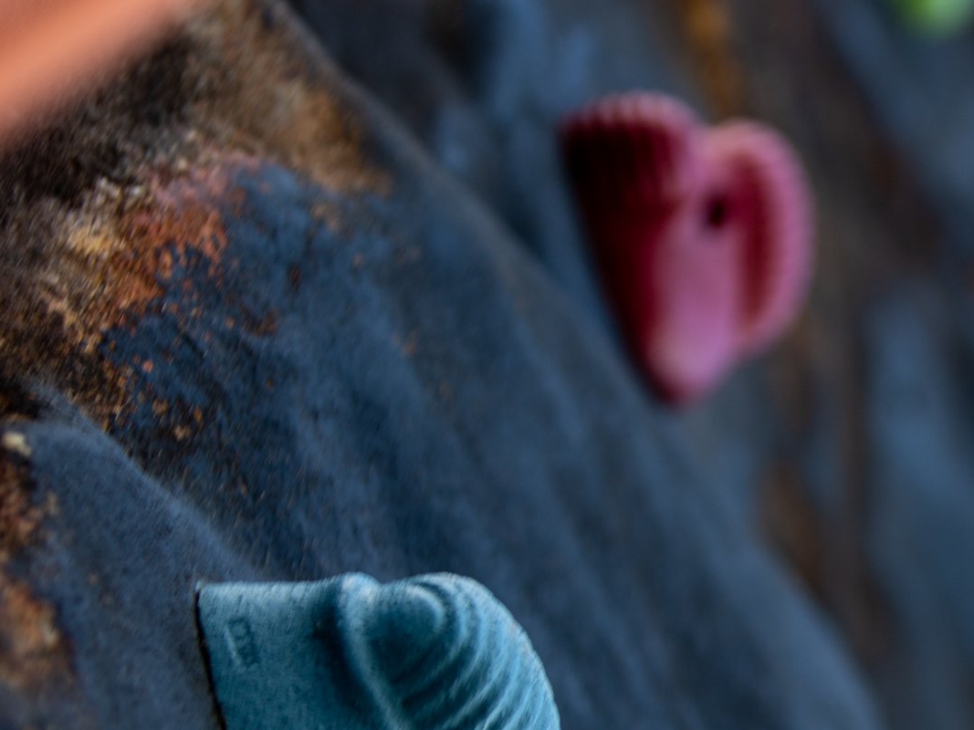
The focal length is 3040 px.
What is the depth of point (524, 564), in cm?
108.5
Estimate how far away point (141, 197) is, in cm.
101.6
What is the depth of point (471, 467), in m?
1.07
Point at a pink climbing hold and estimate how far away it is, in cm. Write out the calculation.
Pixel: (691, 235)
Edges: (633, 94), (738, 360)
Size in the image = sqrt((738 - 633)**2 + (360 - 94)**2) = 286 px
Actual size ~ 11.9 cm
Distance = focal length * actual size / size in the image = 3040 * 11.9 / 286 = 126.5 cm
